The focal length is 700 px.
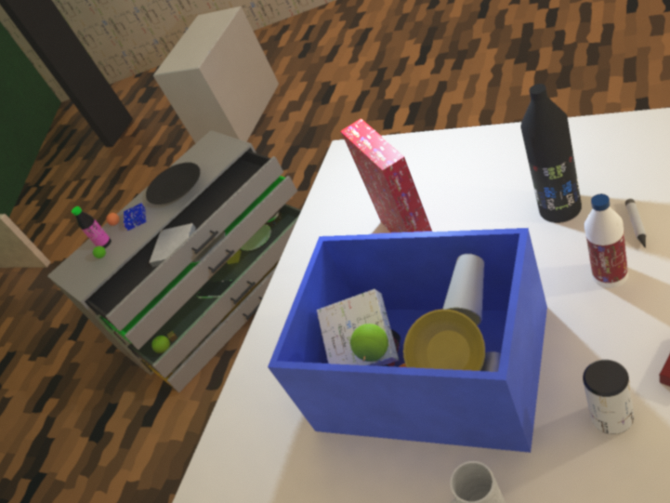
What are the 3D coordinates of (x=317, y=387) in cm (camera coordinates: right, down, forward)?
(-3.0, 22.9, 118.2)

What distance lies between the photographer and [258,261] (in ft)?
8.25

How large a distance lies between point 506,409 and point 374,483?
29.0cm

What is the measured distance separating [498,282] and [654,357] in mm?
290

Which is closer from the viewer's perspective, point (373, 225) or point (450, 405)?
point (450, 405)

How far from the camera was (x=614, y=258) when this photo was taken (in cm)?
124.9

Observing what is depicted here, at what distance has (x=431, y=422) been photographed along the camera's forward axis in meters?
1.16

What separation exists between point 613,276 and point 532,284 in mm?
195

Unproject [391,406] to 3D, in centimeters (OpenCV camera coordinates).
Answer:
(9.4, 25.8, 116.0)

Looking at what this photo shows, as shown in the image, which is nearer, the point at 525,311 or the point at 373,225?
the point at 525,311

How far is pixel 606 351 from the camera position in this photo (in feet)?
4.00

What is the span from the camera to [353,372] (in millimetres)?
1107

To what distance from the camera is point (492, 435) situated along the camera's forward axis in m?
1.14

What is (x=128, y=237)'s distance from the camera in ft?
7.92

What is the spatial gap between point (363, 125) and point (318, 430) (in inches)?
24.48

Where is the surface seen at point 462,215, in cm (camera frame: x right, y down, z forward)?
(28.7, -8.2, 157.4)

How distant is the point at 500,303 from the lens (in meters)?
1.34

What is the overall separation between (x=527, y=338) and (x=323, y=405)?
0.37 m

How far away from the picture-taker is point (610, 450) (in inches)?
43.41

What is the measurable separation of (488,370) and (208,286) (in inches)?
62.80
